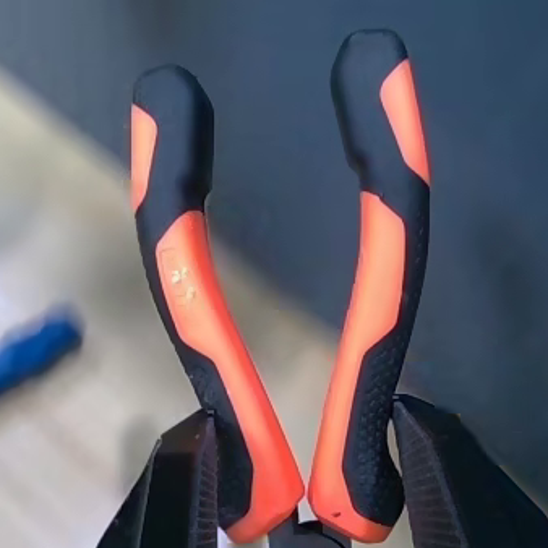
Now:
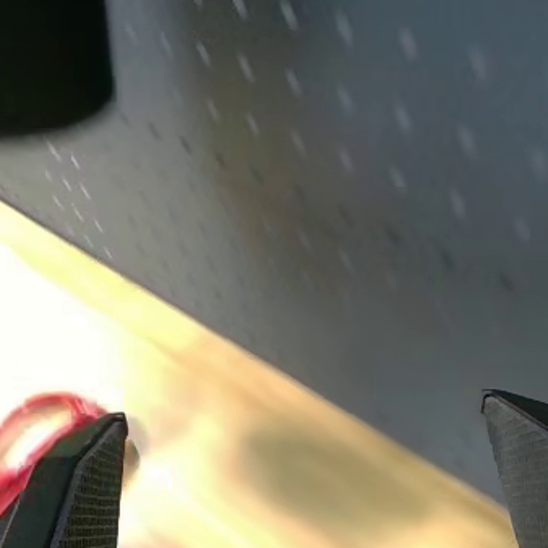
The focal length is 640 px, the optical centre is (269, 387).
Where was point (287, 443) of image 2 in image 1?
hidden
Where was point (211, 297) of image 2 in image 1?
[66, 73]
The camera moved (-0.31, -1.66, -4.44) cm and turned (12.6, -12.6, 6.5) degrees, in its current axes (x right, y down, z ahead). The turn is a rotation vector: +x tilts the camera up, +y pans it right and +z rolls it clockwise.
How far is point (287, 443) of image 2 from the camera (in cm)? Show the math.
In image 1: hidden, so can't triangulate
Depth ~ 35.9 cm
